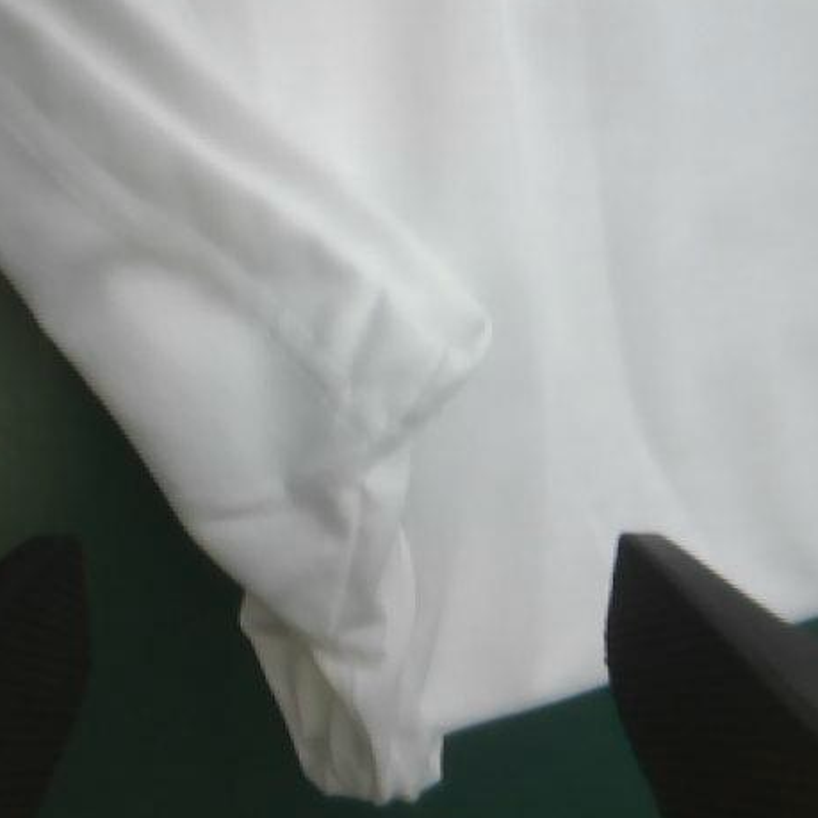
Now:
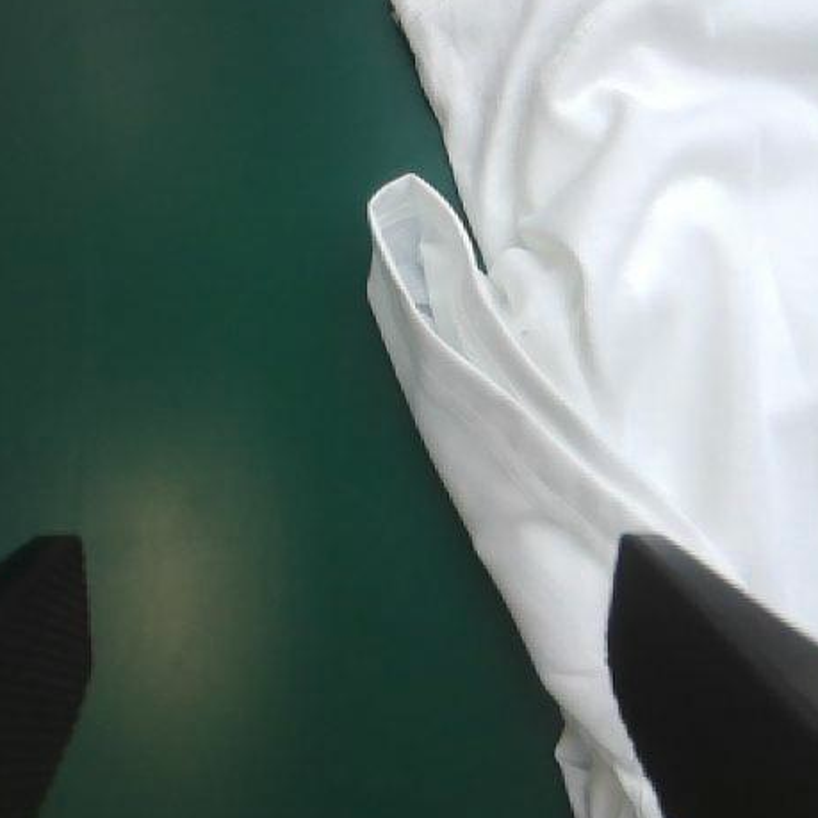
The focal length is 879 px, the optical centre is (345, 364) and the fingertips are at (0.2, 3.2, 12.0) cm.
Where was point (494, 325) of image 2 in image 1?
out of view
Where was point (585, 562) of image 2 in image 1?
[223, 321]
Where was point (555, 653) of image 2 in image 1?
[202, 487]
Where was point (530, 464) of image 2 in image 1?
[85, 147]
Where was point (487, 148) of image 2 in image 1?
out of view
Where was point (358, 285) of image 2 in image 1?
out of view
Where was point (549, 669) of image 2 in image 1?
[197, 513]
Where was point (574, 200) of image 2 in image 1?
out of view
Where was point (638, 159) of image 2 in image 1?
out of view
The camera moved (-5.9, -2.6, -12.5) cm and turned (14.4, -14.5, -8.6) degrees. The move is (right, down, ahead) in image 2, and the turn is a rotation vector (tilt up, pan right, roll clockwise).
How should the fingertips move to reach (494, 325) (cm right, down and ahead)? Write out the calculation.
Match in image 1: out of view, so can't triangulate
Estimated depth ≈ 28.0 cm
Right of the camera = (x − centre x) × depth ÷ focal length = (494 − 345) × 28.0 ÷ 879 = 4.7 cm
Down from the camera = (y − centre y) × depth ÷ focal length = (325 − 364) × 28.0 ÷ 879 = -1.2 cm
Offset = (right, down, depth) − fingertips = (4.7, -1.2, 28.0) − (0.2, 3.2, 12.0) = (4.5, -4.4, 16.0) cm
Would closing now pinch that exact spot? no
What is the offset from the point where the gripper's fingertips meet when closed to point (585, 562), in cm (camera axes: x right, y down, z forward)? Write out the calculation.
Match in image 1: (223, 321)
Lens distortion: small
Corrected for the turn = (223, 321) rotated by (-14.4, 14.5, 8.6) degrees = (438, 543)
Shift in x = 438 − 585 = -147 px
Pixels from centre = 438 − 345 = 93 px
Depth = (focal length × move right − pixels from centre × move ahead) ÷ shift = (879 × (-5.9) − 93 × (-12.5)) ÷ (-147) = (-5186.1 − (-1162.5)) ÷ (-147) = -4023.6 ÷ (-147) = 27.4 cm
Right of the camera = (x − centre x) × depth ÷ focal length = (585 − 345) × 27.4 ÷ 879 = 7.5 cm
Down from the camera = (y − centre y) × depth ÷ focal length = (562 − 364) × 27.4 ÷ 879 = 6.2 cm
Offset = (right, down, depth) − fingertips = (7.5, 6.2, 27.4) − (0.2, 3.2, 12.0) = (7.3, 3.0, 15.4) cm
Would closing now pinch that exact spot? no
